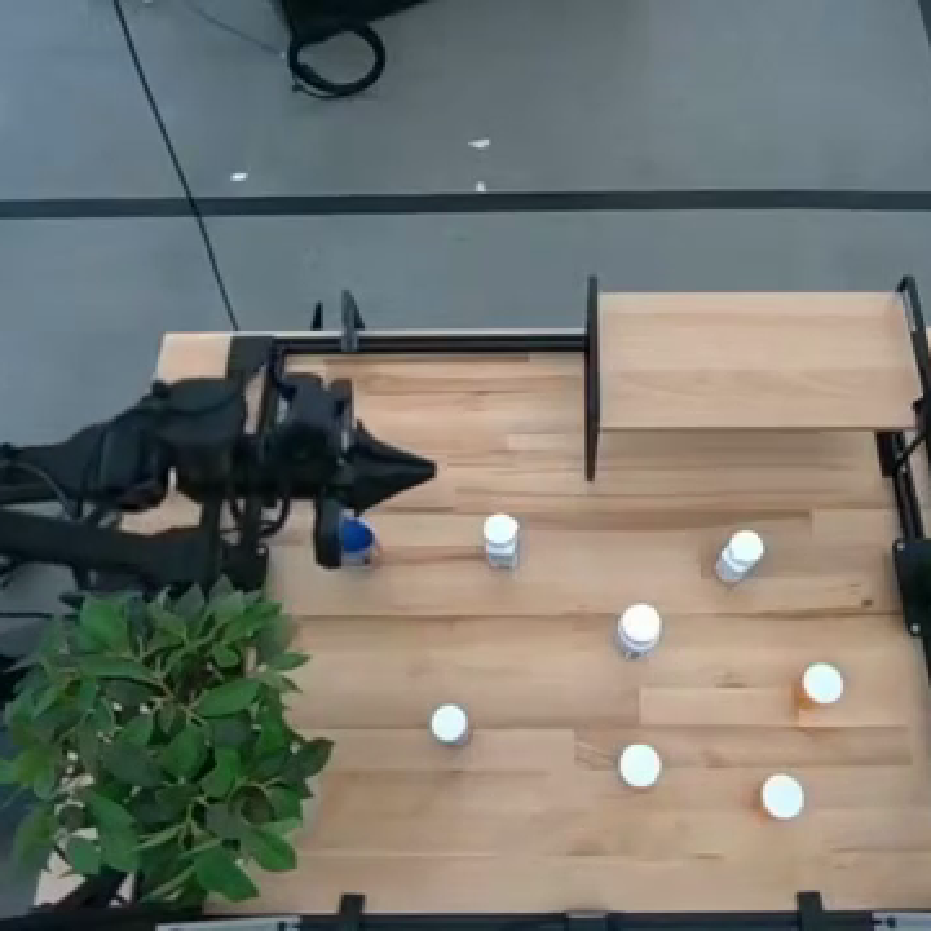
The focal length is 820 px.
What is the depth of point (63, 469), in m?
0.673
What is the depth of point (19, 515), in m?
0.805
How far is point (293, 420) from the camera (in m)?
0.644
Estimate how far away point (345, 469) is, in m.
0.693
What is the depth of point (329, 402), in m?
0.667
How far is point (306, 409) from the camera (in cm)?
64.9
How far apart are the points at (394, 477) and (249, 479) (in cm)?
11.8
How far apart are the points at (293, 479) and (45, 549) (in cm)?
32.1
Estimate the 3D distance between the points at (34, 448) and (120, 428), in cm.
7.9
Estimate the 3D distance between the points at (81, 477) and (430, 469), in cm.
27.9
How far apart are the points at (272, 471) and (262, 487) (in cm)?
1.7
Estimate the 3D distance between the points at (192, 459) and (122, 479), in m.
0.078
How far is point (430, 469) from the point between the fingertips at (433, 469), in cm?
0.9
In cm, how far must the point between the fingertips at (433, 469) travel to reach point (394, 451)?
3.8
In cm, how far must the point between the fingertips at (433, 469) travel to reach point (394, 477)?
3.8
